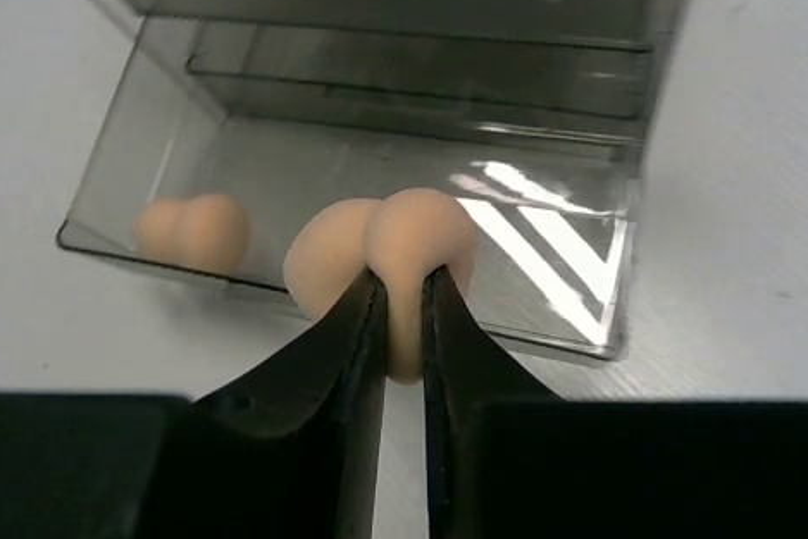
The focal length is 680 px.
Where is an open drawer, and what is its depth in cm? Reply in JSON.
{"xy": [565, 298], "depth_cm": 34.2}
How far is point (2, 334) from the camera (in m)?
0.389
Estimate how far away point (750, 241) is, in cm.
33.7
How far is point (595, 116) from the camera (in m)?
0.318
